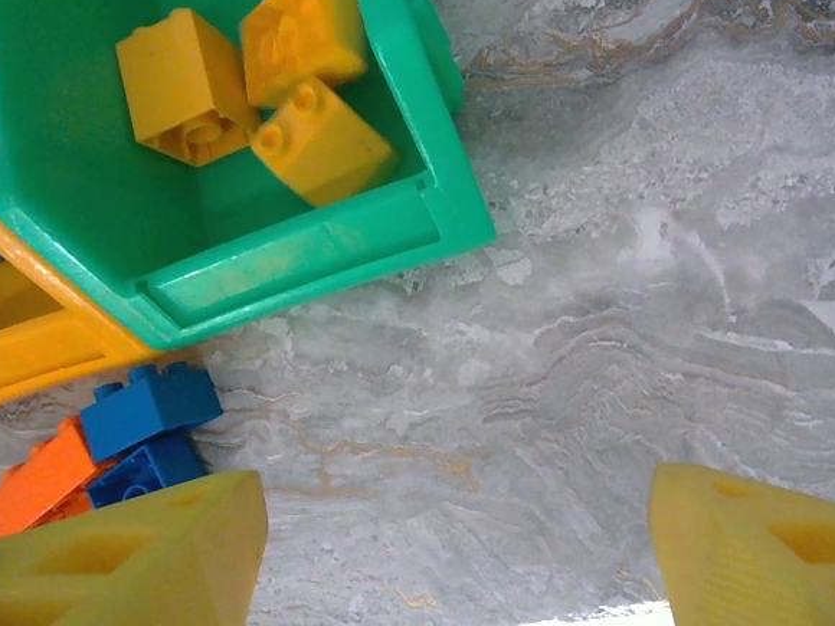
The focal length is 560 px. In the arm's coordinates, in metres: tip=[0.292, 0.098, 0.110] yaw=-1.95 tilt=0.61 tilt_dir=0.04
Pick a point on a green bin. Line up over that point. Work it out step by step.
Green bin: at (349, 230)
Going straight down, the gripper lands at: (537, 418)
Error right in the image: about -0.046 m
Error up in the image: about 0.058 m
Image right, in the arm's axes = (cos(yaw), sin(yaw)) = (cos(-1.95), sin(-1.95)) = (-0.370, -0.929)
Image up, in the arm's axes = (-sin(yaw), cos(yaw)) = (0.929, -0.370)
Move = error right * image right + error up * image up = -0.046 * (-0.370, -0.929) + 0.058 * (0.929, -0.370) = (0.071, 0.021) m
New position = tip + move = (0.292, 0.098) + (0.071, 0.021) = (0.363, 0.119) m
Length of the move = sqrt(0.071^2 + 0.021^2) = 0.074 m
Already lined up (within 0.02 m)? 0.074 >= 0.02, so no
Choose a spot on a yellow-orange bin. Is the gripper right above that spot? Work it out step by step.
Yellow-orange bin: at (46, 346)
Going straight down, the gripper lands at: (537, 418)
Error right in the image: about -0.157 m
Error up in the image: about 0.027 m
Image right, in the arm's axes = (cos(yaw), sin(yaw)) = (cos(-1.95), sin(-1.95)) = (-0.370, -0.929)
Image up, in the arm's axes = (-sin(yaw), cos(yaw)) = (0.929, -0.370)
Move = error right * image right + error up * image up = -0.157 * (-0.370, -0.929) + 0.027 * (0.929, -0.370) = (0.083, 0.136) m
New position = tip + move = (0.292, 0.098) + (0.083, 0.136) = (0.375, 0.234) m
Length of the move = sqrt(0.083^2 + 0.136^2) = 0.159 m
Lined up (within 0.02 m)? 0.159 >= 0.02, so no
